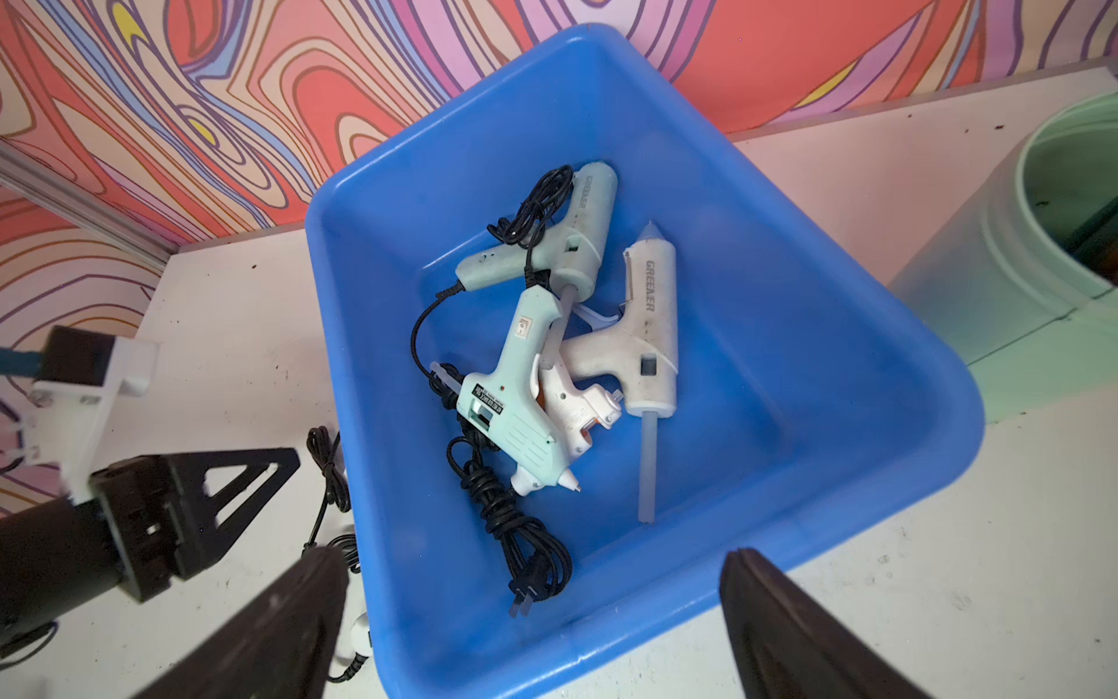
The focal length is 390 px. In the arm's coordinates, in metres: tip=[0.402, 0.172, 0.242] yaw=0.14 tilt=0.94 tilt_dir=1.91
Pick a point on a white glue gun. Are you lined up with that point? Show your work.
White glue gun: at (630, 350)
Going straight down, the gripper lands at: (621, 557)
Gap right in the picture ≈ 0.023 m
Gap up in the picture ≈ 0.139 m
Picture right, in the arm's axes = (cos(yaw), sin(yaw)) = (cos(0.14), sin(0.14)) = (0.990, 0.140)
Picture up, in the arm's axes = (-sin(yaw), cos(yaw)) = (-0.140, 0.990)
Move = gap right × picture right + gap up × picture up = 0.023 × (0.990, 0.140) + 0.139 × (-0.140, 0.990) = (0.003, 0.141) m
Target = tip + move = (0.402, 0.172) + (0.003, 0.141) = (0.405, 0.313) m
Distance to move = √(0.003² + 0.141²) = 0.141 m
Lined up (within 0.02 m)? 0.141 ≥ 0.02, so no
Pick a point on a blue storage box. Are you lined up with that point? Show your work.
Blue storage box: at (832, 357)
Going straight down, the gripper lands at: (621, 557)
Gap right in the picture ≈ 0.136 m
Gap up in the picture ≈ 0.100 m
Picture right, in the arm's axes = (cos(yaw), sin(yaw)) = (cos(0.14), sin(0.14)) = (0.990, 0.140)
Picture up, in the arm's axes = (-sin(yaw), cos(yaw)) = (-0.140, 0.990)
Move = gap right × picture right + gap up × picture up = 0.136 × (0.990, 0.140) + 0.100 × (-0.140, 0.990) = (0.121, 0.118) m
Target = tip + move = (0.402, 0.172) + (0.121, 0.118) = (0.523, 0.290) m
Distance to move = √(0.121² + 0.118²) = 0.169 m
Lined up (within 0.02 m)? 0.169 ≥ 0.02, so no
